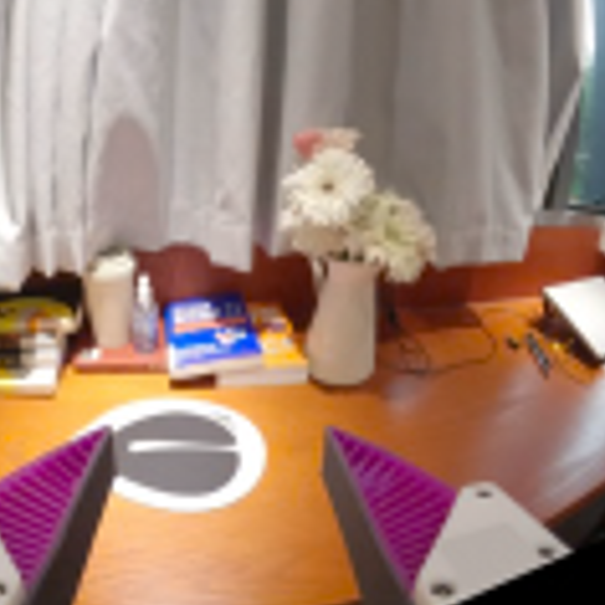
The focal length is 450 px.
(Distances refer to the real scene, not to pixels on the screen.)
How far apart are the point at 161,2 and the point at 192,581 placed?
74.4cm

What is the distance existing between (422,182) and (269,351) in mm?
402

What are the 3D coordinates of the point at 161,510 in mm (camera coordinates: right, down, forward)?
(-157, 256, 483)

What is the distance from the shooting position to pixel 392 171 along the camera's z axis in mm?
813

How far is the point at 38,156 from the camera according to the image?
489 mm

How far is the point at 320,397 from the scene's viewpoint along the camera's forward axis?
2.347ft

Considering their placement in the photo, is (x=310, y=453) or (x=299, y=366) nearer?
(x=310, y=453)

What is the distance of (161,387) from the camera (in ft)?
2.244

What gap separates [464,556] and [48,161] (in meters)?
0.609

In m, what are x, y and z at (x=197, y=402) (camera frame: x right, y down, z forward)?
(-0.155, 0.155, 0.662)

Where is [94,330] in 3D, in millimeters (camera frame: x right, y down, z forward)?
(-350, 53, 708)

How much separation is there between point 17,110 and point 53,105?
0.051 meters

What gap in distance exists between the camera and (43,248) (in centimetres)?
54.6

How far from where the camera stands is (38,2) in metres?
0.395

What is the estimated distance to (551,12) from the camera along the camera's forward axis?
2.257 feet

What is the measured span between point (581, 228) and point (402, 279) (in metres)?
0.840

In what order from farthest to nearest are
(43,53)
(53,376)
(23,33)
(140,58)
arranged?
1. (53,376)
2. (140,58)
3. (43,53)
4. (23,33)

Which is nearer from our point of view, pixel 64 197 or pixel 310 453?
pixel 64 197

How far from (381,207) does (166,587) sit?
0.545 m

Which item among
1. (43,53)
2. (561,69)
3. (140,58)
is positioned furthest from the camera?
(561,69)

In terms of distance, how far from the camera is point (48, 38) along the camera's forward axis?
0.427m

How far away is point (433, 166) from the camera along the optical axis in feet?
2.442
